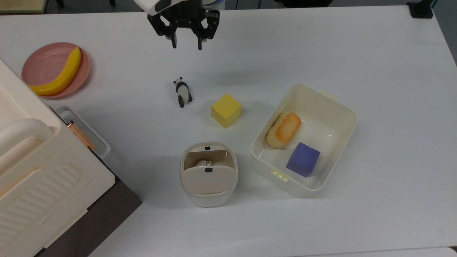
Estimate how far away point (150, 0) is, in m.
0.497
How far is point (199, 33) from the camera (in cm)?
65.8
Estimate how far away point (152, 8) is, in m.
0.502
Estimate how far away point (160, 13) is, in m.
0.617
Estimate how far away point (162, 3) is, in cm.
51.0
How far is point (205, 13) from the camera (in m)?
0.618
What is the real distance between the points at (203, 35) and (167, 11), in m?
0.107
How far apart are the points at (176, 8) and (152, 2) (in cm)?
6.8
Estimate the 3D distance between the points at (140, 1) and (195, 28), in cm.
15.2
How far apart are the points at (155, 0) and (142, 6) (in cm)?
2.6
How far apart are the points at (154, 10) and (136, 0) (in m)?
0.032
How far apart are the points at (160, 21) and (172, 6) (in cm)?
10.9
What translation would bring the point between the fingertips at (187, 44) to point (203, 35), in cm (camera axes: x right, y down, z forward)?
3.9, -0.6, -4.9
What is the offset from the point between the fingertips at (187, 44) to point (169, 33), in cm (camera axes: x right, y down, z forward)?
-3.2, -1.0, -5.4
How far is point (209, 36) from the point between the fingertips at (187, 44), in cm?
7.3
